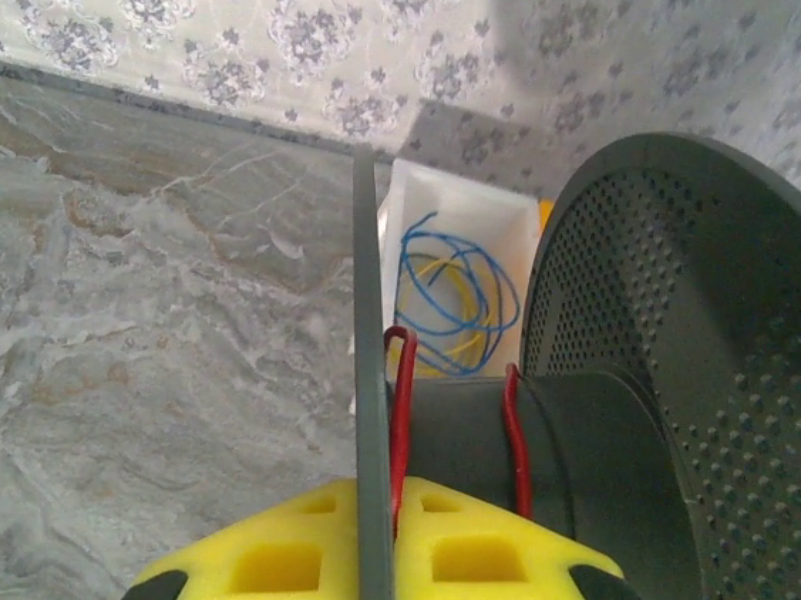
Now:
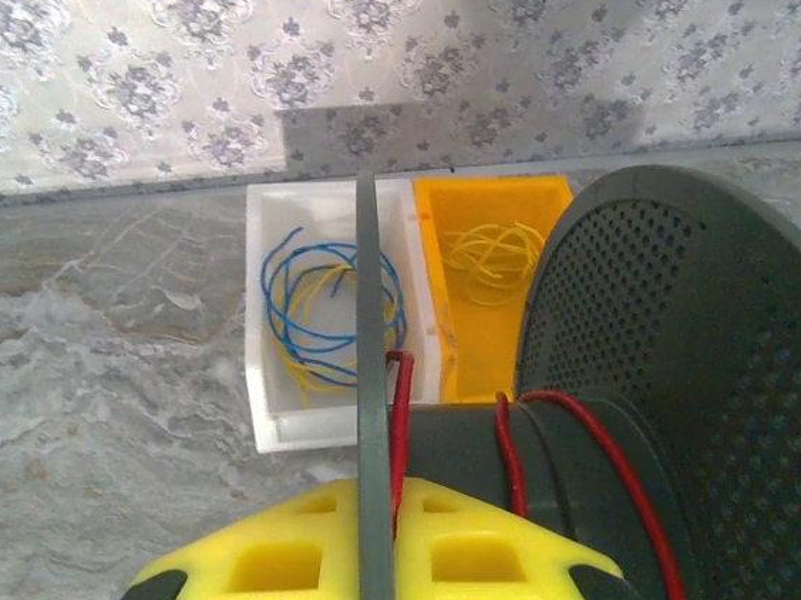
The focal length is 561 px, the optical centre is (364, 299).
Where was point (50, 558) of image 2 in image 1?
[122, 463]
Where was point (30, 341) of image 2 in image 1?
[131, 244]
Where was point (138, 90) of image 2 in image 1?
[314, 35]
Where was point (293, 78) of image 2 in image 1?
[455, 74]
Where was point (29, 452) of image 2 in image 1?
[114, 353]
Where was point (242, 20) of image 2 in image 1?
[445, 6]
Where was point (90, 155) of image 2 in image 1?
[230, 80]
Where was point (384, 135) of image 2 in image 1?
[499, 152]
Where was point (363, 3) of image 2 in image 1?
[554, 29]
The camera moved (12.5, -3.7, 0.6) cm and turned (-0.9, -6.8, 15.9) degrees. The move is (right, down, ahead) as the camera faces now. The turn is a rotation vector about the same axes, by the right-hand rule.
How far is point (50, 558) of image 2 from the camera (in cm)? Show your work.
Match in image 1: (122, 463)
Lens distortion: small
With the camera's turn undone = (122, 463) rotated by (0.9, 6.8, -15.9) degrees = (247, 496)
Shift in x = 247 − 50 = 197 px
Pixels from centre = 247 − 364 = -117 px
Depth = (focal length × move right − pixels from centre × move ahead) ÷ shift = (561 × 12.5 − (-117) × 0.6) ÷ 197 = (7012.5 − (-70.2)) ÷ 197 = 7082.7 ÷ 197 = 36.0 cm
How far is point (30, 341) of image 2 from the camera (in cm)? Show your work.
Match in image 1: (131, 244)
Lens distortion: small
With the camera's turn undone = (131, 244) rotated by (0.9, 6.8, -15.9) degrees = (198, 292)
Shift in x = 198 − 30 = 168 px
Pixels from centre = 198 − 364 = -166 px
Depth = (focal length × move right − pixels from centre × move ahead) ÷ shift = (561 × 12.5 − (-166) × 0.6) ÷ 168 = (7012.5 − (-99.6)) ÷ 168 = 7112.1 ÷ 168 = 42.3 cm
